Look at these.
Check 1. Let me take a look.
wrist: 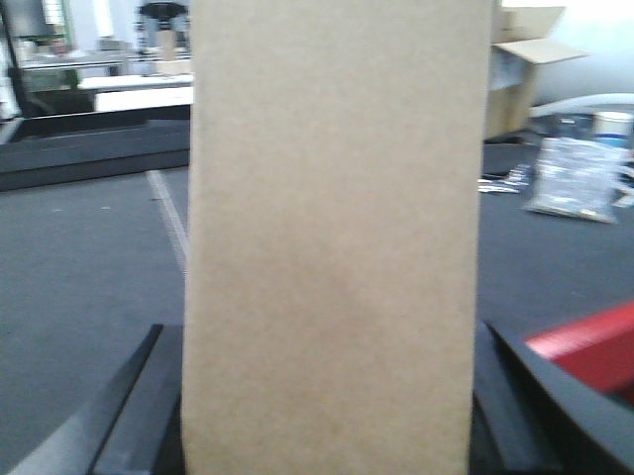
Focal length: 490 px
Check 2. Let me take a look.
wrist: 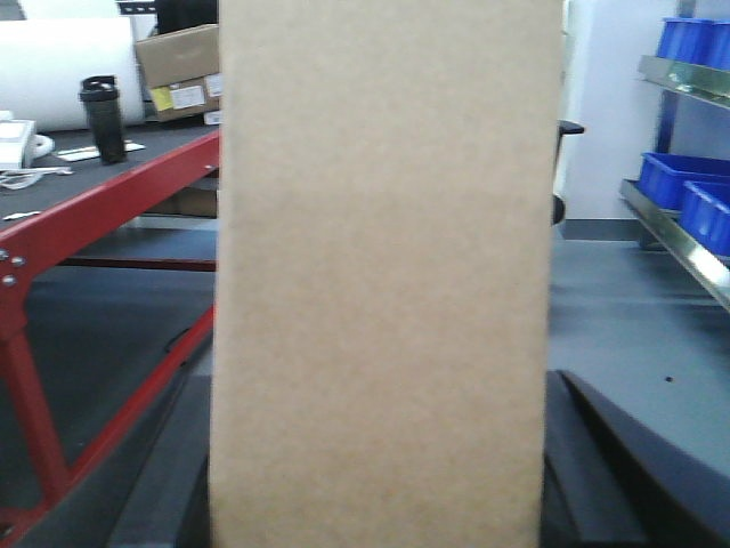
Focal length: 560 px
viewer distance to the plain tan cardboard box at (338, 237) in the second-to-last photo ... 80 millimeters
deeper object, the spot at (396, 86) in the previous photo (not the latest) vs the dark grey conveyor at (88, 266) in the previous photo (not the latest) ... the dark grey conveyor at (88, 266) in the previous photo (not the latest)
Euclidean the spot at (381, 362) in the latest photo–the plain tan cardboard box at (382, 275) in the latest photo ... 13 millimeters
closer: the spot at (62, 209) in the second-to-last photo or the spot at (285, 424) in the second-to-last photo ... the spot at (285, 424) in the second-to-last photo
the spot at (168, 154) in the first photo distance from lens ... 1152 millimeters
